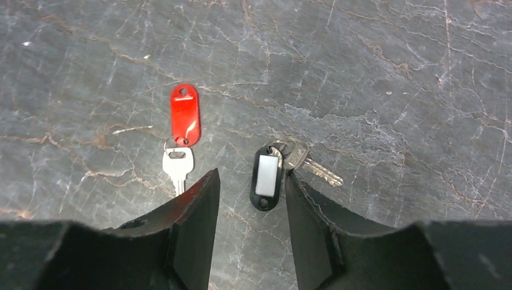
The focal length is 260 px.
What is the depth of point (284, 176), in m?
0.195
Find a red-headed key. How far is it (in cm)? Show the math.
Position in the image: (185, 125)
Edge pixels: (182, 84), (187, 146)
Apparent size = √((187 - 182)² + (146 - 84)²) = 62 px
Physical size ≈ 4.8 cm
Distance from the camera = focal length × physical size / apparent size = 260 × 4.8 / 62 = 20.1 cm
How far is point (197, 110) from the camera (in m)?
0.201
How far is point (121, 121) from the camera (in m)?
0.208
